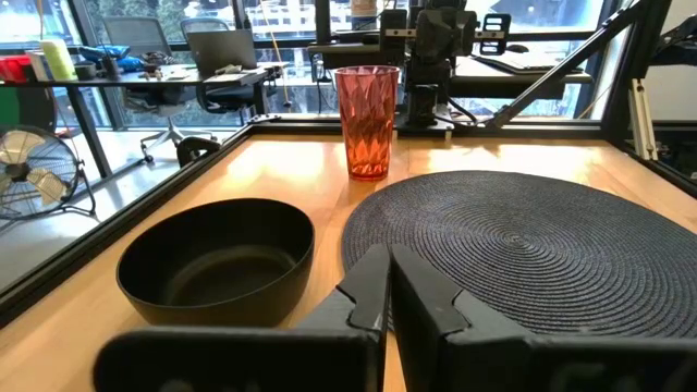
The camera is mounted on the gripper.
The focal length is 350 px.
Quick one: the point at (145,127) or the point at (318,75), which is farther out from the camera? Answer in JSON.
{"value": "point at (145,127)"}
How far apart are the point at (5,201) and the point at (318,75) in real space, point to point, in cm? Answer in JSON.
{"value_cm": 195.5}
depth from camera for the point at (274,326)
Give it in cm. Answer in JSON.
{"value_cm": 27.0}
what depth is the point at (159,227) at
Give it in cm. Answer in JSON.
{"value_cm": 32.3}
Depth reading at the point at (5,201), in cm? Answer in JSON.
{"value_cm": 187.8}
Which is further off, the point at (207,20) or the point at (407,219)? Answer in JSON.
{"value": "point at (207,20)"}
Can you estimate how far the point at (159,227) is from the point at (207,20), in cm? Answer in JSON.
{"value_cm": 285.0}
